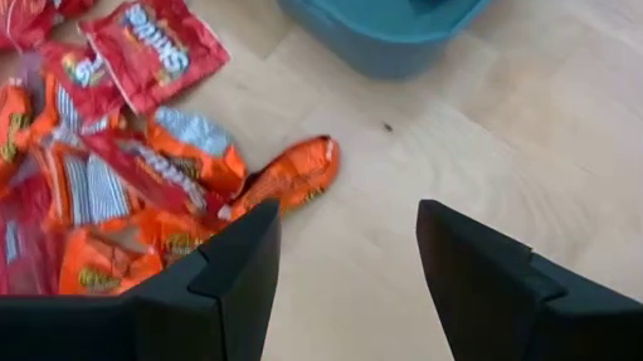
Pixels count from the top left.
Which direction, left or right, in the image should the red candy packet at (161,50) be carried to place it onto the orange wrapper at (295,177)? Answer: Right.
In a swap of the orange wrapper and the red candy packet at (161,50), is the orange wrapper's trip across the image toward the right or left? Answer: Left.
Sweeping upward from the bottom border of the picture, would the orange wrapper be reached after the red candy packet at (161,50)? Answer: No.
If you rotated this photo by 180 degrees, would the orange wrapper be the lower of the two, compared with the red candy packet at (161,50)? Answer: No.
